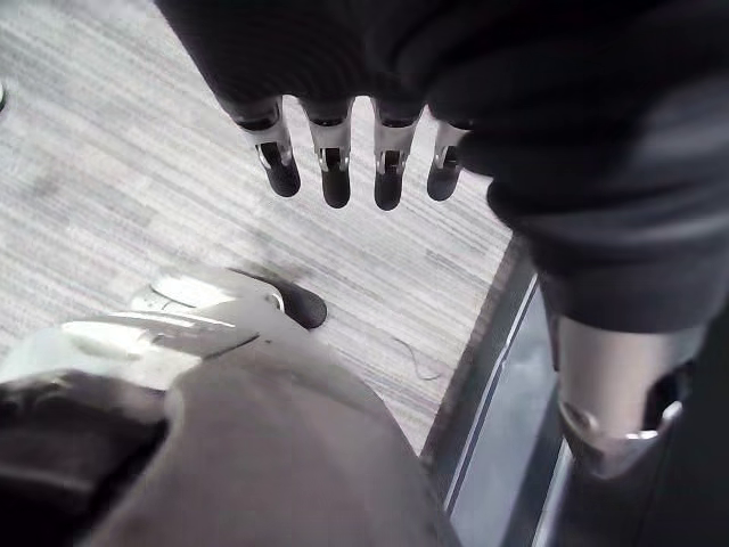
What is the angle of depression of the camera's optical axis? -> About 75 degrees
